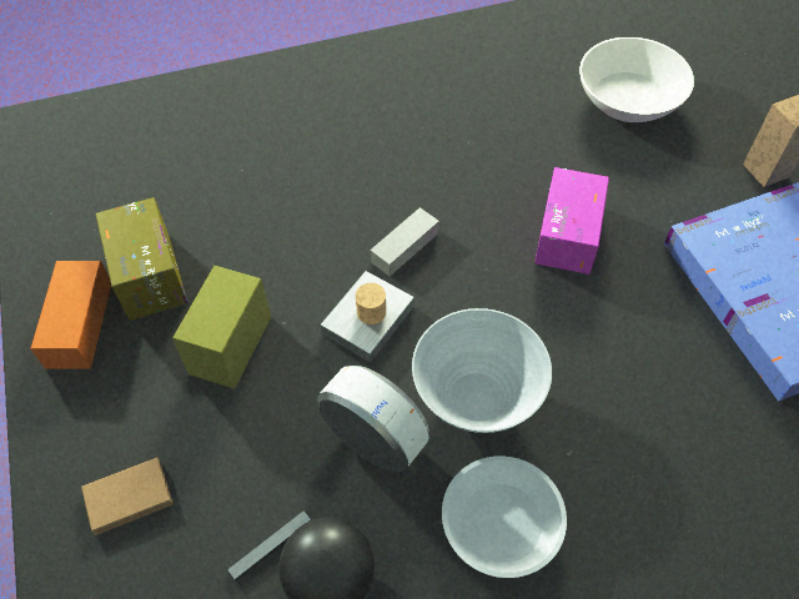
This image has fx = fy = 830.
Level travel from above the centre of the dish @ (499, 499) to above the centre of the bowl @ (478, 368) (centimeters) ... 10.5 centimeters
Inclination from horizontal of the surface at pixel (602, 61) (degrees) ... 54 degrees
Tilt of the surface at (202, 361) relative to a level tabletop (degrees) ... 90 degrees
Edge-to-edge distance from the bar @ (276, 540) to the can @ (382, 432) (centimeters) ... 6.0 centimeters
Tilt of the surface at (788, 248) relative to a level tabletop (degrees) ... 0 degrees
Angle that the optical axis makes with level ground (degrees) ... 57 degrees
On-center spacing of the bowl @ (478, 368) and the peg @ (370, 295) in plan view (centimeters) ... 11.5 centimeters
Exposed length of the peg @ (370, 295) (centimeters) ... 2.6 centimeters
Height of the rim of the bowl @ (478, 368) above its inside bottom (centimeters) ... 5.1 centimeters
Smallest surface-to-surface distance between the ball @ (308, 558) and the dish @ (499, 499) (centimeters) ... 5.5 centimeters
